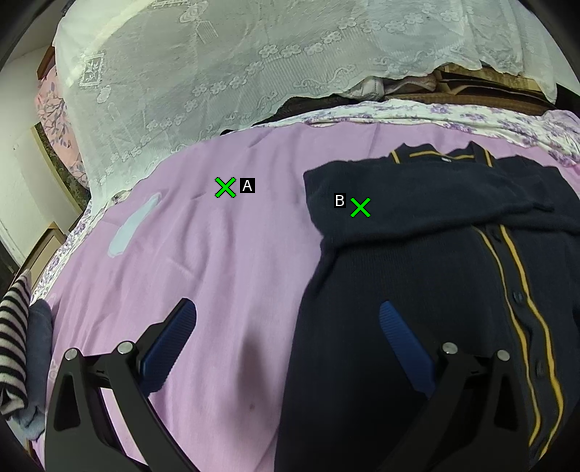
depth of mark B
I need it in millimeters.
In camera coordinates, mark B has a depth of 203 mm.
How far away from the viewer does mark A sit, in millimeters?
The depth of mark A is 325 mm.
